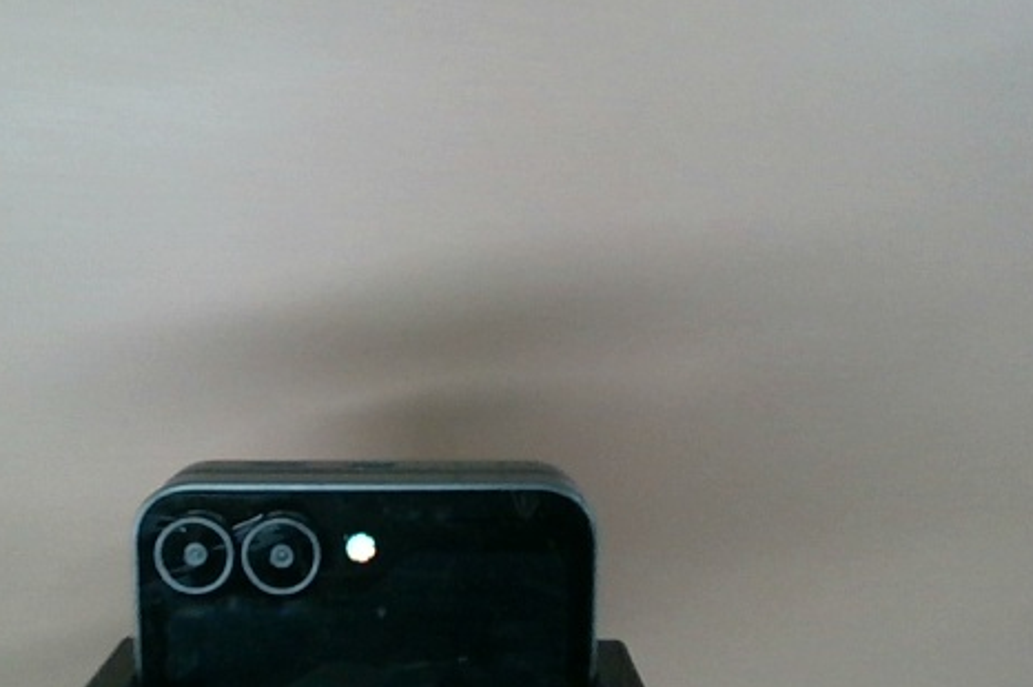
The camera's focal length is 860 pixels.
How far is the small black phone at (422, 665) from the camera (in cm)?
13.5
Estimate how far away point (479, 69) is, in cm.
26.1
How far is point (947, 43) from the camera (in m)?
0.276
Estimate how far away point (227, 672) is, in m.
0.135
